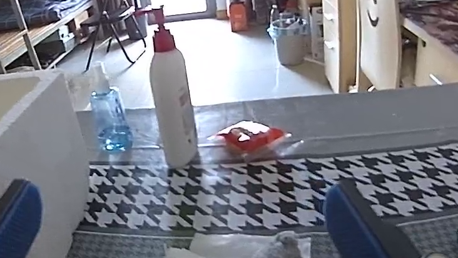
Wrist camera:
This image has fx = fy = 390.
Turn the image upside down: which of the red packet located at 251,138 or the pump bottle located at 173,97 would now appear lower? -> the pump bottle
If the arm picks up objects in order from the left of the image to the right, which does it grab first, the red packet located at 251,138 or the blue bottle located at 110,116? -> the blue bottle
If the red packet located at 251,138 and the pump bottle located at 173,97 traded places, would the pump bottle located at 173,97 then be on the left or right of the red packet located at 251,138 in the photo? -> right
